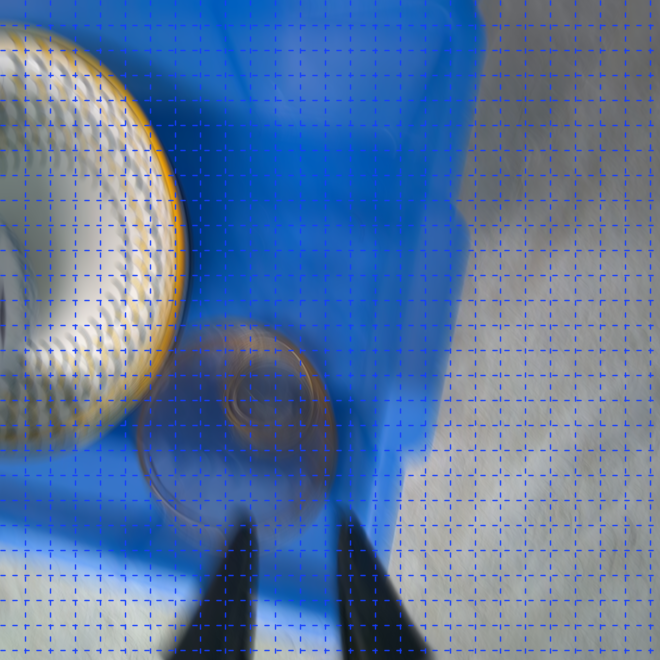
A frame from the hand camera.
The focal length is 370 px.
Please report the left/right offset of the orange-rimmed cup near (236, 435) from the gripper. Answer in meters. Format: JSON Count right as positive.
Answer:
{"right_m": -0.021}
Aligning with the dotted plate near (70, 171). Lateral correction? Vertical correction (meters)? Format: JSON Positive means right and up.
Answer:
{"right_m": -0.127, "up_m": 0.065}
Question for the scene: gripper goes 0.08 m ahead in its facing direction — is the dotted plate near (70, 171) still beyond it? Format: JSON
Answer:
{"estimate": true}
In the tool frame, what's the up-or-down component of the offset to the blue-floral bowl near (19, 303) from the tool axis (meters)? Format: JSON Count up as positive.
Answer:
{"up_m": 0.016}
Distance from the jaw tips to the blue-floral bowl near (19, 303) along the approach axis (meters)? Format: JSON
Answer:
{"estimate_m": 0.102}
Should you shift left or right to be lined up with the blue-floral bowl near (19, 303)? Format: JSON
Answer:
{"estimate": "left"}
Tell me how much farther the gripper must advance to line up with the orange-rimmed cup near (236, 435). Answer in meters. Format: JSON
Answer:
{"estimate_m": 0.055}
